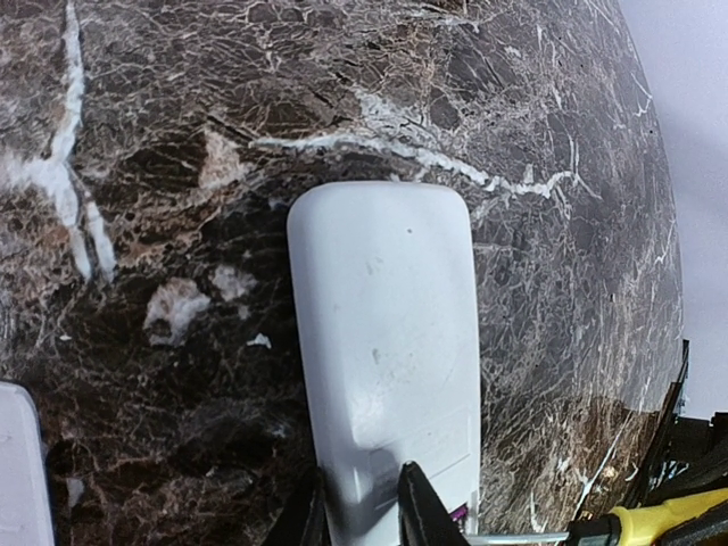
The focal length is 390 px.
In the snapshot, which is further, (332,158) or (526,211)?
(526,211)

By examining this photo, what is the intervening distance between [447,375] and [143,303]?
7.9 cm

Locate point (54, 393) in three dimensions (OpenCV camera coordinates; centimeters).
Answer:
(-6.5, 2.6, 6.4)

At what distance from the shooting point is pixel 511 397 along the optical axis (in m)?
0.153

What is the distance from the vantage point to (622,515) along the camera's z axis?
100 mm

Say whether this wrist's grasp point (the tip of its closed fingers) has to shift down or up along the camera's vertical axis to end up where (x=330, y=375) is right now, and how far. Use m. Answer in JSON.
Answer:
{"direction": "up", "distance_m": 0.032}

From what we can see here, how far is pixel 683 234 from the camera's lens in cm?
44.6

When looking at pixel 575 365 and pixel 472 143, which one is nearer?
pixel 472 143

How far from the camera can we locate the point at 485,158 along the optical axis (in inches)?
5.72

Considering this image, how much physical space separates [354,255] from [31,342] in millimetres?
75

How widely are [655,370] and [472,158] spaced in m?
0.368

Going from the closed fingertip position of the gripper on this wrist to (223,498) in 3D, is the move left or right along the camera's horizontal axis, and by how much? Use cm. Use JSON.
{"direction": "left", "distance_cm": 3.6}

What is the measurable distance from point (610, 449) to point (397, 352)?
0.275 m

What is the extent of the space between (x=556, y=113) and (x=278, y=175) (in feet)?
0.581

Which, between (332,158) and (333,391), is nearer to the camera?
(333,391)

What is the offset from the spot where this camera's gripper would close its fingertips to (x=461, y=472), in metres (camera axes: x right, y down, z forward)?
(0.031, 0.008, 0.017)

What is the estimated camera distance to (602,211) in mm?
221

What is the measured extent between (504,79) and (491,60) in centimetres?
1.1

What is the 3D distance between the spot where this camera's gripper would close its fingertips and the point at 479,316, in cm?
7.5

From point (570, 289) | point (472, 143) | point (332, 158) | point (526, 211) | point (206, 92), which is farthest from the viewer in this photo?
point (570, 289)

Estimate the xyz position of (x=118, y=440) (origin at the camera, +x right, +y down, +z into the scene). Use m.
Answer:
(-0.053, 0.038, 0.072)

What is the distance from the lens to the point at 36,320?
0.063 meters

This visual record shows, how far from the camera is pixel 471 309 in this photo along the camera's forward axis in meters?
0.108

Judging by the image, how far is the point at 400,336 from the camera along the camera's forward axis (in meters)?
0.093

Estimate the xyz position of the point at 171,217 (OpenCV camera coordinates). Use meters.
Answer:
(-0.041, -0.013, 0.081)

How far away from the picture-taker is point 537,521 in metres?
0.176

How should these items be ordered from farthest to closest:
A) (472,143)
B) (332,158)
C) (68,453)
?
1. (472,143)
2. (332,158)
3. (68,453)
